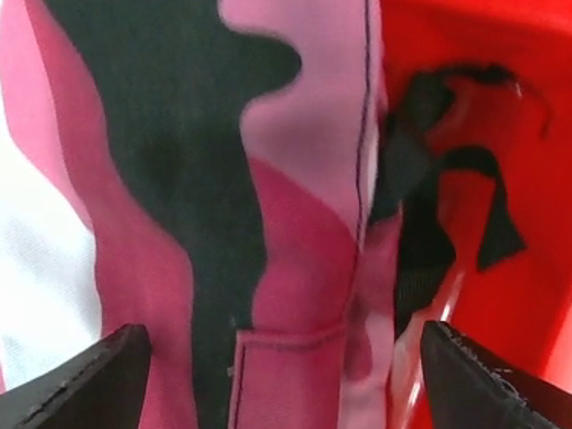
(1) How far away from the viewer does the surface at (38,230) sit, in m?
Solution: 0.137
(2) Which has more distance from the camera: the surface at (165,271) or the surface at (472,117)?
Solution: surface at (472,117)
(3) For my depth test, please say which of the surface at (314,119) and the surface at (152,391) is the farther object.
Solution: surface at (152,391)
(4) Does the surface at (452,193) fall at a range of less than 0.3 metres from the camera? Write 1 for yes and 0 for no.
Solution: 1
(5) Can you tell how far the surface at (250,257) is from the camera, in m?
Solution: 0.122
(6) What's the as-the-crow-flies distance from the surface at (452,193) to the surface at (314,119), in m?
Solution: 0.059
